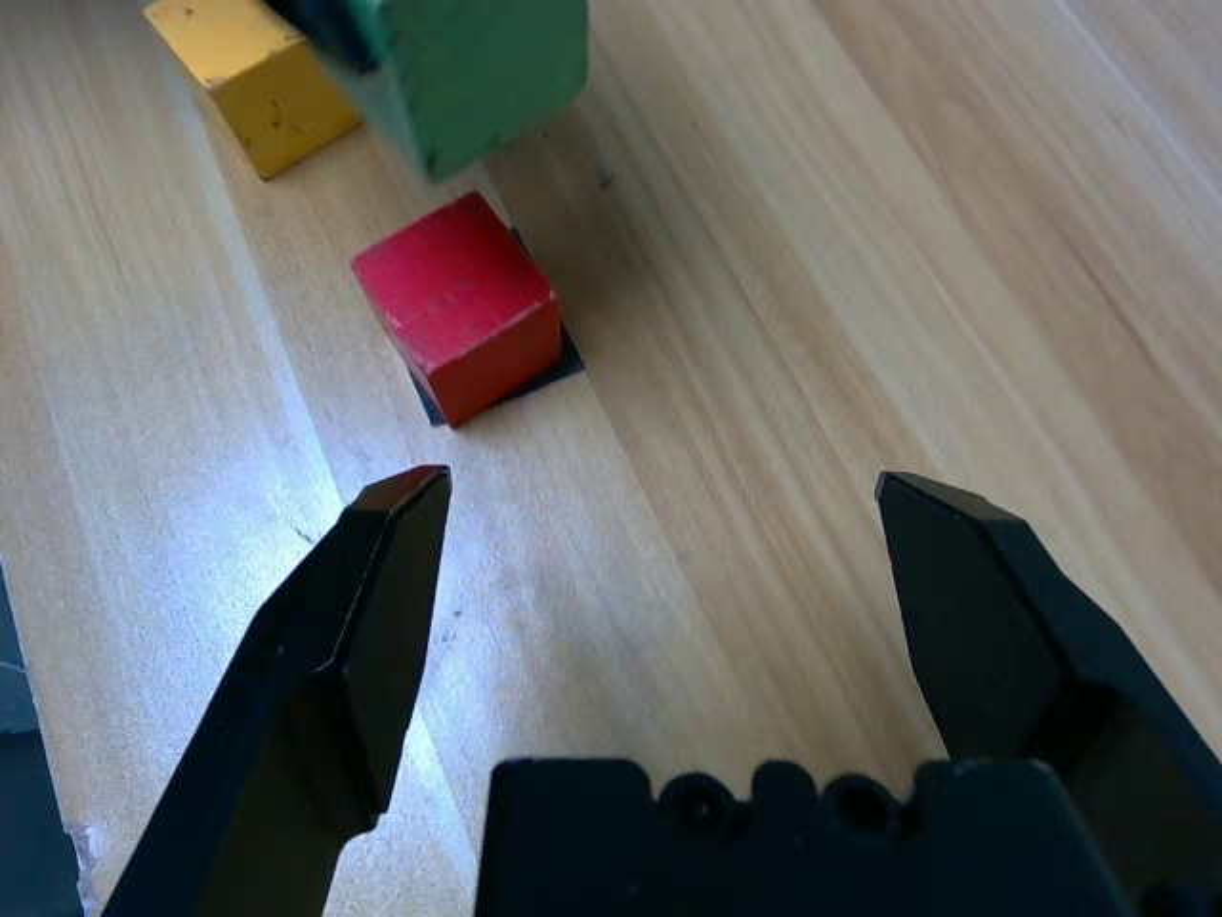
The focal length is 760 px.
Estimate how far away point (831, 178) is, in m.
0.251
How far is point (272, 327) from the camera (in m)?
0.231
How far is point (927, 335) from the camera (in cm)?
23.1
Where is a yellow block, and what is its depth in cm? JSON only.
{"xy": [249, 58], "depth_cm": 21.8}
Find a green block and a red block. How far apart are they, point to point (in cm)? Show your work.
Green block: at (472, 71), depth ≈ 13.6 cm
Red block: at (468, 310), depth ≈ 19.3 cm
Offset in the image plane ≈ 3.4 cm
Depth offset = 19.3 − 13.6 = 5.7 cm
Distance = √(offset in the image plane² + depth offset²) = √(3.4² + 5.7²) = 6.6 cm
